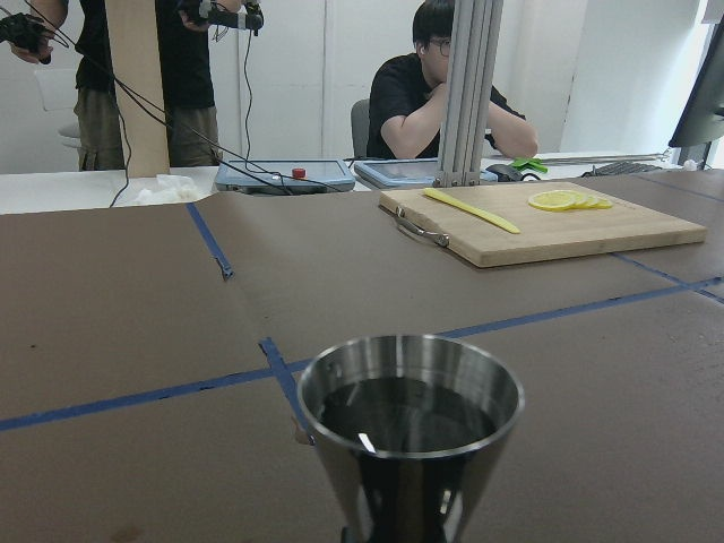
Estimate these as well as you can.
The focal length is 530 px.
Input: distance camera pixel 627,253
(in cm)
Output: about 57.5 cm
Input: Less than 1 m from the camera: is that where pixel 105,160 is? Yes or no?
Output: no
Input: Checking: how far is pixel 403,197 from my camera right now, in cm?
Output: about 67.8 cm
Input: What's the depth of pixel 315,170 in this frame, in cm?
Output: about 121.1 cm
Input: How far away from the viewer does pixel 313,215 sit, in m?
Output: about 0.648 m
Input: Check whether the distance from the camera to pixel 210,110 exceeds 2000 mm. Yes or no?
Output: no
